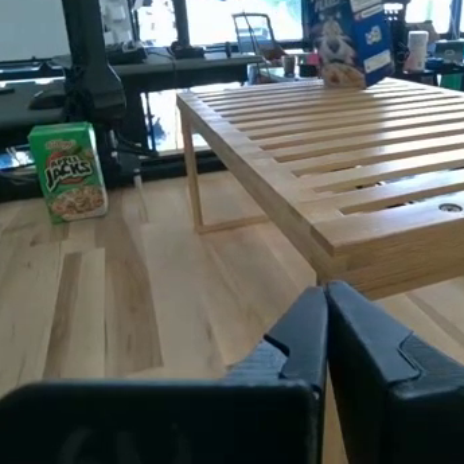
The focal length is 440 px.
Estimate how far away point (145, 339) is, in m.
0.36
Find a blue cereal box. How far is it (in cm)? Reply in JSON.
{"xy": [350, 28], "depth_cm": 43.9}
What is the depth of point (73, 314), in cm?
39.8
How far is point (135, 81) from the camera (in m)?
1.03
